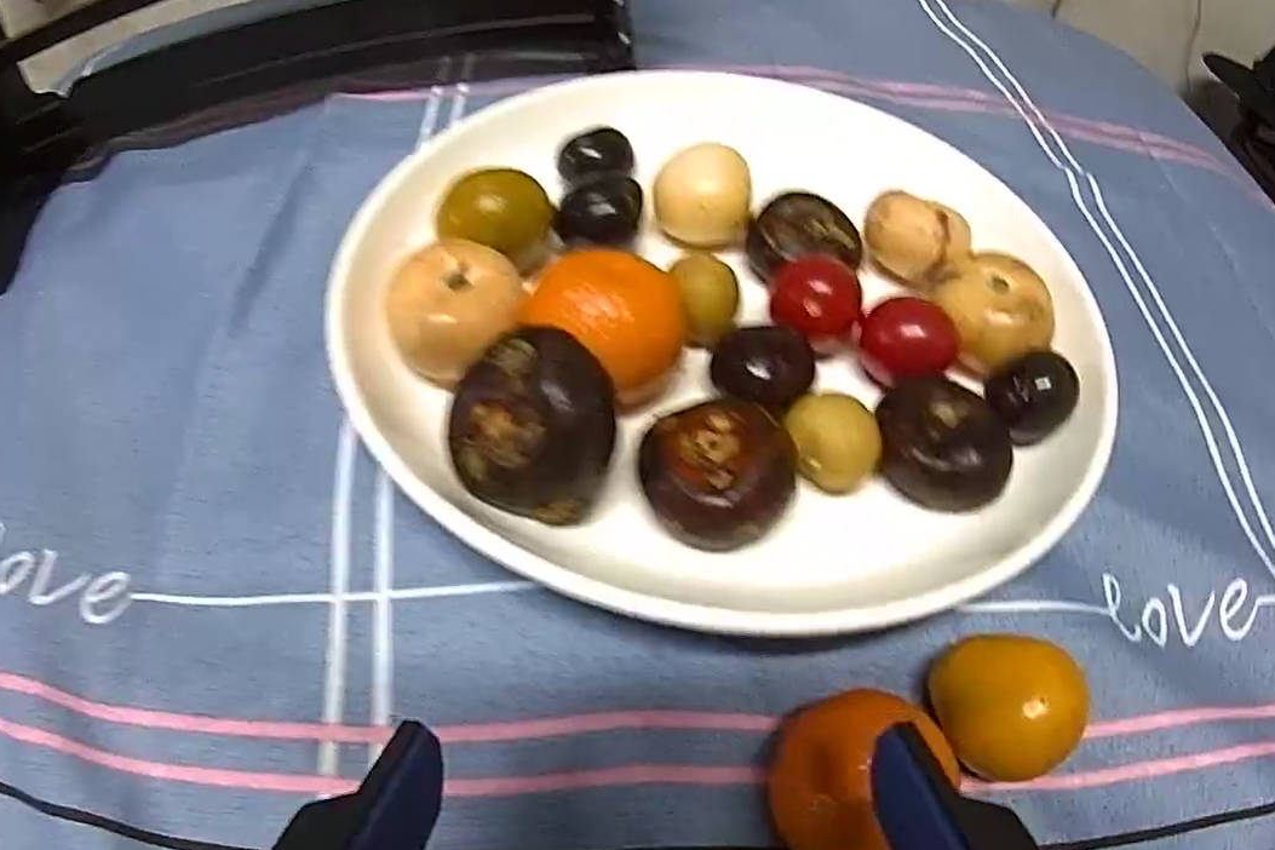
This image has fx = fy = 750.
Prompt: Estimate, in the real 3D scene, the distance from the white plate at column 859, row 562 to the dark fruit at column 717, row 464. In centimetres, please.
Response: about 5 centimetres

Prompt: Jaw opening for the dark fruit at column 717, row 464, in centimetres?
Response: about 4 centimetres

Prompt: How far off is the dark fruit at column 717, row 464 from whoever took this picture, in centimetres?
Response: about 19 centimetres

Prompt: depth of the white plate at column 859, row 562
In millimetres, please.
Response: about 198 millimetres

